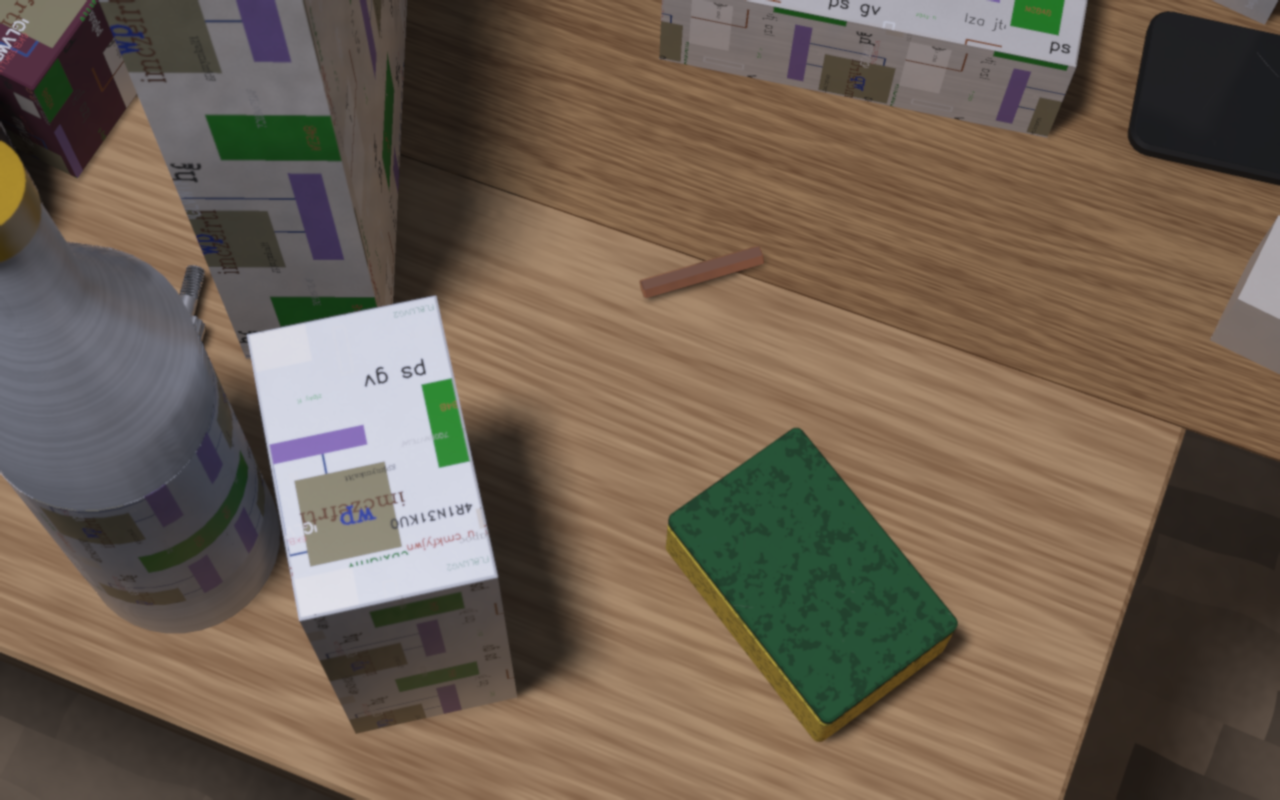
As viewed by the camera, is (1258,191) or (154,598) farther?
(1258,191)

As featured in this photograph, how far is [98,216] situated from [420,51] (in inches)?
5.96

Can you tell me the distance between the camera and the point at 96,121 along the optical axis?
87.4cm

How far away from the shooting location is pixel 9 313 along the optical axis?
587 millimetres

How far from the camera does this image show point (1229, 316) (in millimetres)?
841

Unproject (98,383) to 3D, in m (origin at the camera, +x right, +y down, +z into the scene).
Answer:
(-0.158, -0.005, 0.623)

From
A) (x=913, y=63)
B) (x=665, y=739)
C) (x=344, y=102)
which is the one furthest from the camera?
(x=913, y=63)

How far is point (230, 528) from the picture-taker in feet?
2.47

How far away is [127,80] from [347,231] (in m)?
0.19

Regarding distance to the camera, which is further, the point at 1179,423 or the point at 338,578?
the point at 1179,423

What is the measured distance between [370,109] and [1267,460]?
1154 mm

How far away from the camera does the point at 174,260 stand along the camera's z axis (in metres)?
0.87

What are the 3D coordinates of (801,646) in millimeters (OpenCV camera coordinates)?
(59, 90, 779)

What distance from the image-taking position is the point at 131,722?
165.1cm

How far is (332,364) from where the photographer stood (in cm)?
68.2

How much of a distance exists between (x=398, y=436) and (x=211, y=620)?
0.579 ft

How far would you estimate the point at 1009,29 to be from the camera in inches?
33.30
